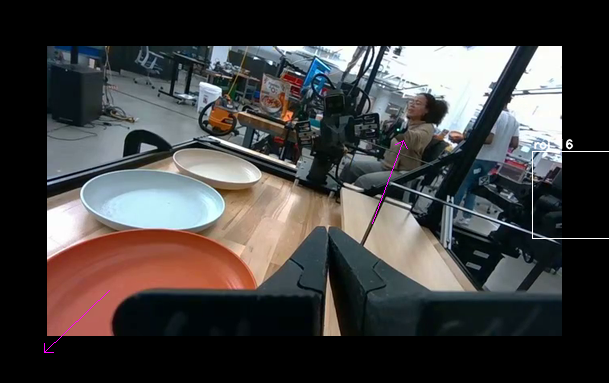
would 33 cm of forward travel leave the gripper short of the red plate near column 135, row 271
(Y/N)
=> N
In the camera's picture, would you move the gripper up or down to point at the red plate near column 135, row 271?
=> Down
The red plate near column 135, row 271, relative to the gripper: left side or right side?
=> Left
